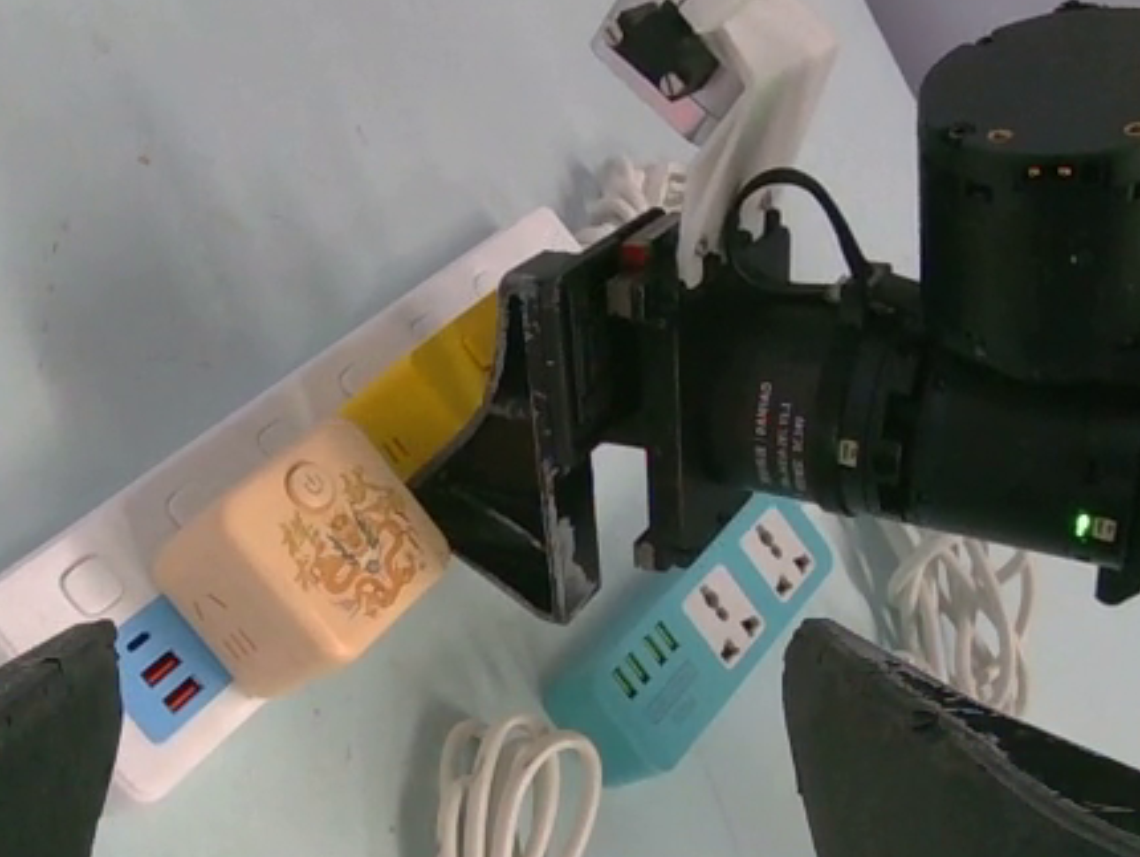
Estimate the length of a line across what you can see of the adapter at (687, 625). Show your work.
Real size ≈ 5.4 cm
Opposite edges: (646, 584), (742, 680)
Apparent size = sqrt((742 - 646)^2 + (680 - 584)^2) = 136 px
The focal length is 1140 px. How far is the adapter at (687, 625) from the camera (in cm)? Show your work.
Depth = focal length * real size / apparent size = 1140 * 5.4 / 136 = 45.3 cm
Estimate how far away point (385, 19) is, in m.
0.531
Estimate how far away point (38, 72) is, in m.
0.422
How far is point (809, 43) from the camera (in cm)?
27.1
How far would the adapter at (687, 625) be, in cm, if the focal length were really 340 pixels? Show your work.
Depth = focal length * real size / apparent size = 340 * 5.4 / 136 = 13.5 cm
